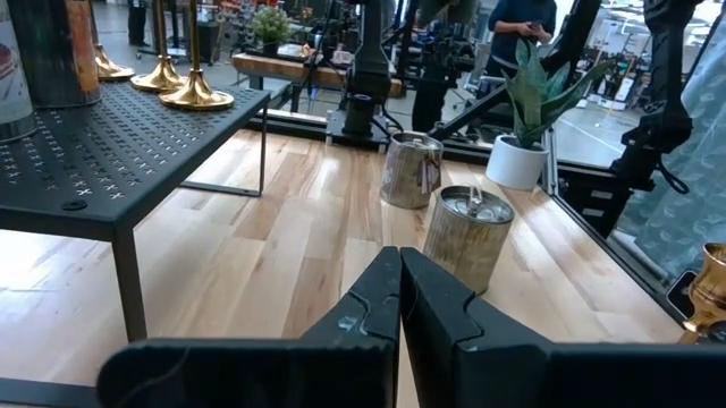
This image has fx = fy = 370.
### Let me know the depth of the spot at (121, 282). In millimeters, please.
181 millimeters

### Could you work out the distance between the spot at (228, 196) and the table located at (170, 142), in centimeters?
22.7 centimeters

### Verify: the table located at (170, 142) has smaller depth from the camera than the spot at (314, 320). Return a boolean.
True

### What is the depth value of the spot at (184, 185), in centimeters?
48.4 centimeters

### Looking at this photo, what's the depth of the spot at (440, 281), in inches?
3.2 inches

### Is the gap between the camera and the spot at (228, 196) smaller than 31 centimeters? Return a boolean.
False

